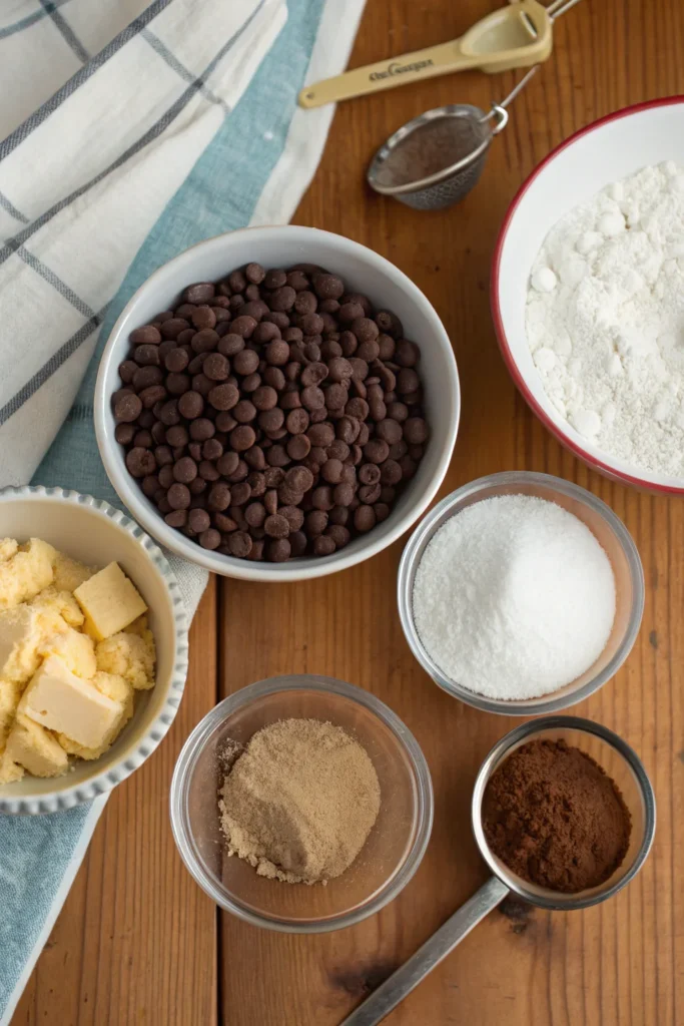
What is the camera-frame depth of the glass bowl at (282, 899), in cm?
74.4
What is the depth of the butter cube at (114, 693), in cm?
69.5
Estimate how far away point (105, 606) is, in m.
0.70
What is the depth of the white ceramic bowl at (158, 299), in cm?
72.5
